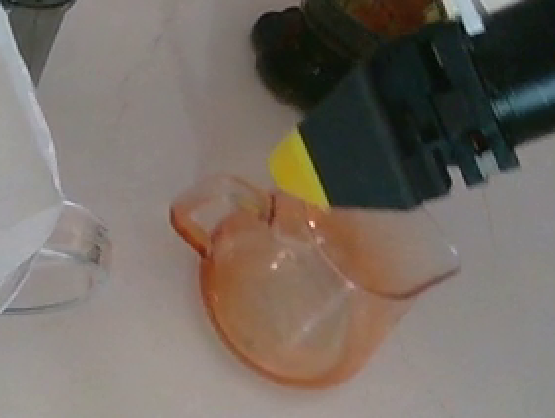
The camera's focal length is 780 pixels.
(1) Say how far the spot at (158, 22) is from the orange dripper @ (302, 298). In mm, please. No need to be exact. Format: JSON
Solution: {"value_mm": 195}
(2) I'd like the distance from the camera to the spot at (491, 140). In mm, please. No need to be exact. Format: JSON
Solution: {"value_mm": 290}
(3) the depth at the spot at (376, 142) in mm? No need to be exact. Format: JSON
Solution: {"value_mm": 292}
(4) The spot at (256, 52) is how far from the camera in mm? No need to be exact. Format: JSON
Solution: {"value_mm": 506}
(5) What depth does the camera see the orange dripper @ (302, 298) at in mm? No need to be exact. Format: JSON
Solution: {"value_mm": 420}
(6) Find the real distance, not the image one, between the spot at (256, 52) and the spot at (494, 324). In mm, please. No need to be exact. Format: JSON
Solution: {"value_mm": 229}
